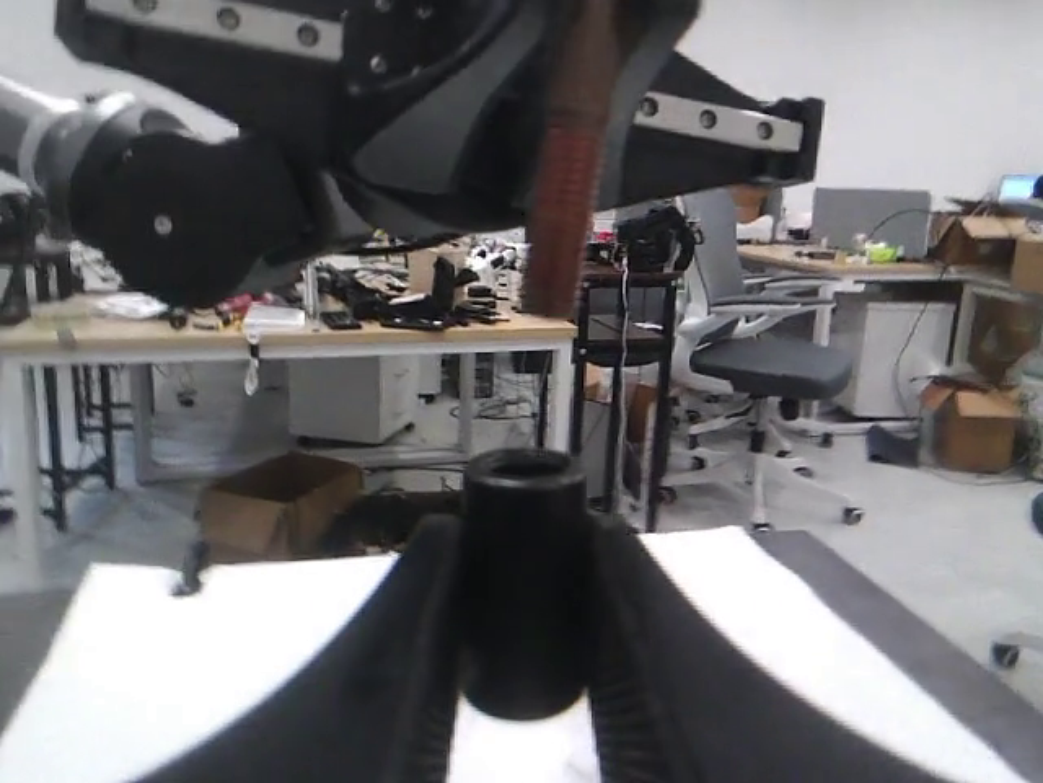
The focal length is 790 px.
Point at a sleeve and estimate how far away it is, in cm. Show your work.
Pixel: (523, 565)
Endpoints: (527, 449), (527, 720)
Span in pixels = 720 − 449 = 271 px
Actual span ≈ 3.5 cm
Distance = focal length × actual span ÷ span in pixels = 790 × 3.5 ÷ 271 = 10.2 cm
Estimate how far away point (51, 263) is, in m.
2.34
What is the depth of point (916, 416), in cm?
354.6
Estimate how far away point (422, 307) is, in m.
1.93
